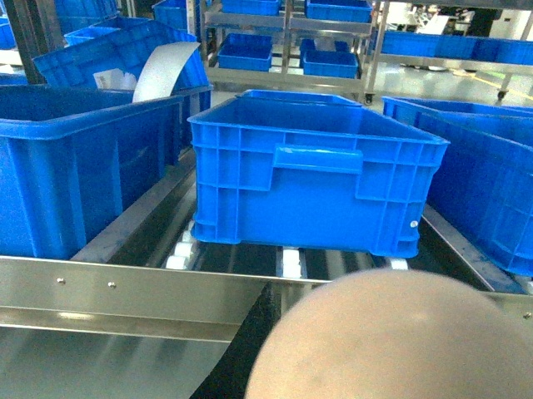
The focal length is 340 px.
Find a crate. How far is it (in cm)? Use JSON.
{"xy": [286, 160], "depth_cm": 38.7}
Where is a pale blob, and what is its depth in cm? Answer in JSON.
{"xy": [380, 334], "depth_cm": 7.1}
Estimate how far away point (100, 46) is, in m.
0.745
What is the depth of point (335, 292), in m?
0.085
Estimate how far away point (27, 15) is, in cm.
88.5
